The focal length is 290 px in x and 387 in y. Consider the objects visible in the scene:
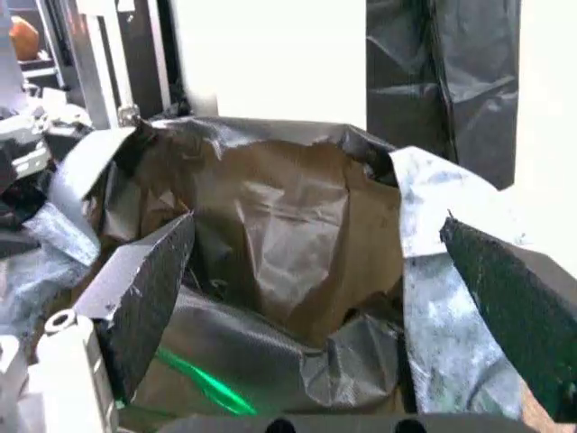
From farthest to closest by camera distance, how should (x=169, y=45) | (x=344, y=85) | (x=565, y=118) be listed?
(x=169, y=45) → (x=344, y=85) → (x=565, y=118)

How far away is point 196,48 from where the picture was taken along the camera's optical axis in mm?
1100

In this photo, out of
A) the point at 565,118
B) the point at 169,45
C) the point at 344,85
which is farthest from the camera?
the point at 169,45

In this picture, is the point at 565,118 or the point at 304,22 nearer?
the point at 565,118

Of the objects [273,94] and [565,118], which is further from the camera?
[273,94]

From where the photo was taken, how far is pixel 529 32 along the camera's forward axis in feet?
1.269

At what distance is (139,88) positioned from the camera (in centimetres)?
107.4

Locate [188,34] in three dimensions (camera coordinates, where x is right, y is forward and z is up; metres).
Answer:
(-0.367, 1.103, 0.524)

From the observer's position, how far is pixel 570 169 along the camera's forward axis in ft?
1.289

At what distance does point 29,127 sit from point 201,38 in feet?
3.000

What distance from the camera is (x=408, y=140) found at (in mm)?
462

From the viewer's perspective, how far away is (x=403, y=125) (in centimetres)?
46.3

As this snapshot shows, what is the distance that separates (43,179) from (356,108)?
499mm

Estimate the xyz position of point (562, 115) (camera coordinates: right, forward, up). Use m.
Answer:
(0.369, 0.385, 0.103)

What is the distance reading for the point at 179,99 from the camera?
1.229m

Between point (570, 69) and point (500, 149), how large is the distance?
0.098m

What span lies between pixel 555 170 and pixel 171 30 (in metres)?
1.236

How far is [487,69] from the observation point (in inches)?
15.61

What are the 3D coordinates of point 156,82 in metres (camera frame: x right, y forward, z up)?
(-0.495, 1.115, 0.392)

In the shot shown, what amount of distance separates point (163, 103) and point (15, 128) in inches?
38.13

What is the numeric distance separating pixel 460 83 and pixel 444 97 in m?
0.023

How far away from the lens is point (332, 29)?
0.570 m

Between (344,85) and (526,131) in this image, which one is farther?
(344,85)
